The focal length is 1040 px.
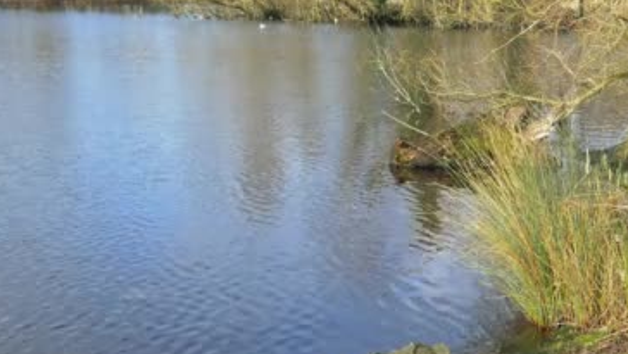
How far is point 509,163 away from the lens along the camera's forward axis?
899cm

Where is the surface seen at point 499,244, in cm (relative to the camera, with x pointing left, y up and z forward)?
(-161, -58, 904)

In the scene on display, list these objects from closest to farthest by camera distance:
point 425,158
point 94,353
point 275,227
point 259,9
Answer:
point 94,353 < point 275,227 < point 425,158 < point 259,9

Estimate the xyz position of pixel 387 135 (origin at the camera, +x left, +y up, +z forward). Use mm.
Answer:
(-1483, 836, 21143)

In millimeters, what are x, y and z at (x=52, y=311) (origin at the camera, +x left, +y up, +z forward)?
(2577, -1327, 10252)

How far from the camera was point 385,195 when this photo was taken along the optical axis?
16140 mm

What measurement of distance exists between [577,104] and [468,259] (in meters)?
5.54

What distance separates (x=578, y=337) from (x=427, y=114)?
549 inches

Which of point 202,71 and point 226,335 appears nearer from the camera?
point 226,335

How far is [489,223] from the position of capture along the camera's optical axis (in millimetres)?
9214

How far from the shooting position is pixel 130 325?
992 cm

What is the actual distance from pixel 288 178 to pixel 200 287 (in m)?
5.88

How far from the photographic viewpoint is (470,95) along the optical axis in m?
15.2

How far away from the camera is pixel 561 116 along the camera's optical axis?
1492 cm

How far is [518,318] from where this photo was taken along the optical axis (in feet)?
32.1

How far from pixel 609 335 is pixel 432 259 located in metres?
4.54

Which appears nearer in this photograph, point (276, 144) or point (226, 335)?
point (226, 335)

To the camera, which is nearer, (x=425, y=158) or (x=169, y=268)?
(x=169, y=268)

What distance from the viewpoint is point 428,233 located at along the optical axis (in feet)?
45.4

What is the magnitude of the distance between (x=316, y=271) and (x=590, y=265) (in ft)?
13.4

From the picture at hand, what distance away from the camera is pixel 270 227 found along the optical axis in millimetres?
13783

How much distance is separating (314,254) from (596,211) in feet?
15.2

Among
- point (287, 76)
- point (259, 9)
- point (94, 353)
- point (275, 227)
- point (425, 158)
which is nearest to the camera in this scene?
point (94, 353)
